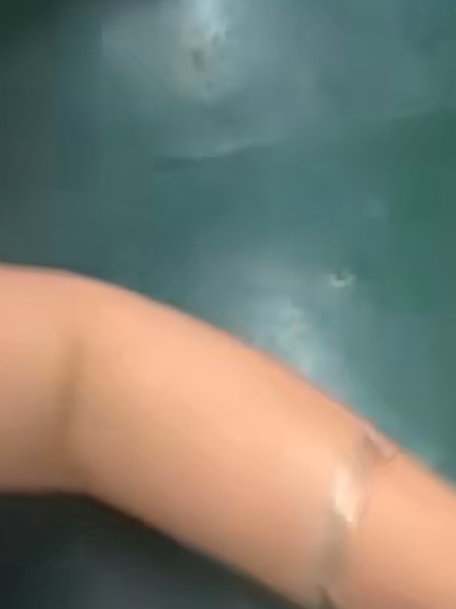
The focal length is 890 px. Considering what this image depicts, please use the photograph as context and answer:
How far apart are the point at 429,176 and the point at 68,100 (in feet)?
0.686

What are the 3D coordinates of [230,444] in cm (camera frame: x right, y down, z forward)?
(0.1, 4.5, 28.2)

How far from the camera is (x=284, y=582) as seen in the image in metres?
0.281

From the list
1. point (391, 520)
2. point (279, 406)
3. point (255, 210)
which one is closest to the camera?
point (391, 520)

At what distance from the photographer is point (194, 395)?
0.946ft

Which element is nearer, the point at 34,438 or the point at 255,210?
the point at 34,438

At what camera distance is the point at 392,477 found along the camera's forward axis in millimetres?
274

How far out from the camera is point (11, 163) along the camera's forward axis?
511mm

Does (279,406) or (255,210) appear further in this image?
(255,210)

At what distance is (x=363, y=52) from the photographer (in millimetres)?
518

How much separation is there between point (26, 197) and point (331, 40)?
0.195 metres

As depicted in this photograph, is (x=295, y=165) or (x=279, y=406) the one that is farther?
(x=295, y=165)

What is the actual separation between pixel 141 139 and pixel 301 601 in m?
0.305

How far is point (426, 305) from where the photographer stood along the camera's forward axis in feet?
1.428

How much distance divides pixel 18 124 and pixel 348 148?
18.5 cm

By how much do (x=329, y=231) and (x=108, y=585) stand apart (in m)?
0.208

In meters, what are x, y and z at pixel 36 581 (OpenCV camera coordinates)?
(-0.082, 0.119, 0.384)

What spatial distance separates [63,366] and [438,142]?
27.3 centimetres

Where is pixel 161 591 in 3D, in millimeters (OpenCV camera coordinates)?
(-29, 125, 382)

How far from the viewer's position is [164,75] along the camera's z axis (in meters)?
0.534

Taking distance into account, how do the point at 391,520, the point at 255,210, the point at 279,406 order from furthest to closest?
the point at 255,210 > the point at 279,406 > the point at 391,520

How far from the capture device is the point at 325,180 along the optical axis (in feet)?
1.574

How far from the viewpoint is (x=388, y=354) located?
432mm
